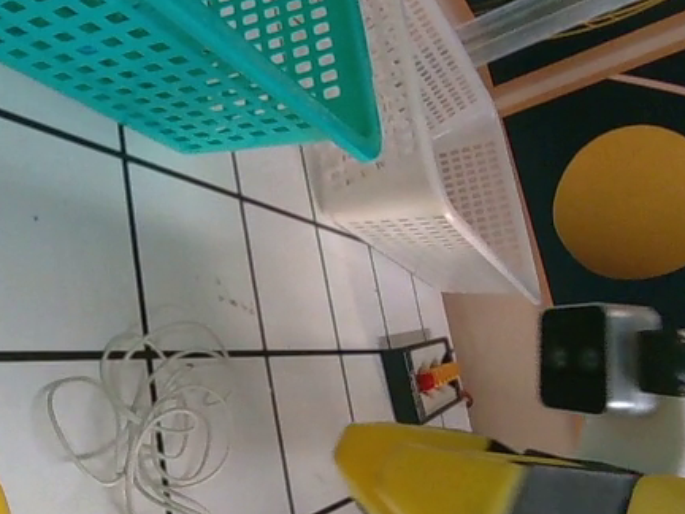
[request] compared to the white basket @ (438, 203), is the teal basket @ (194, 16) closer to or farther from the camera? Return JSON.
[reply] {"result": "closer"}
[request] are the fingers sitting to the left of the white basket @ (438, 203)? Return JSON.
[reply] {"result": true}
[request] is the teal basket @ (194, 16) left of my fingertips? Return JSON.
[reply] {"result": true}
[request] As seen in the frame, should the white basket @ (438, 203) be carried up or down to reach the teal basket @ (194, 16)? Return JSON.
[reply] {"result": "up"}
